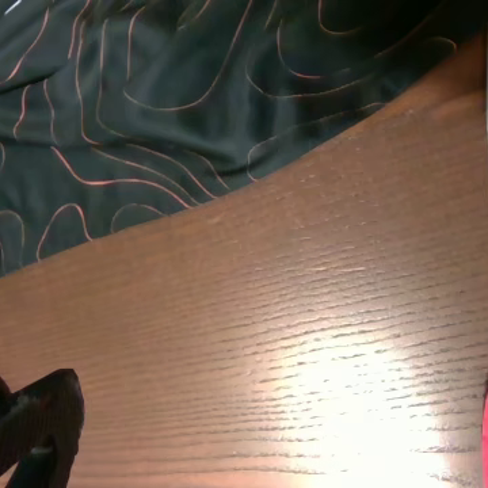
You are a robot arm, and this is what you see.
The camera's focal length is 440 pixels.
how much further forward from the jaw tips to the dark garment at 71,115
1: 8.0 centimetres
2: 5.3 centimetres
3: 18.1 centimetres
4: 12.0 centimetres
3: 18.1 centimetres

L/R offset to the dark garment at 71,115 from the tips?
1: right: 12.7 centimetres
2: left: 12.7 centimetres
2: left: 12.7 centimetres

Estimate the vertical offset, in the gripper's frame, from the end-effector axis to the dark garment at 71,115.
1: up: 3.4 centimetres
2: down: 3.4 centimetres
1: up: 3.4 centimetres

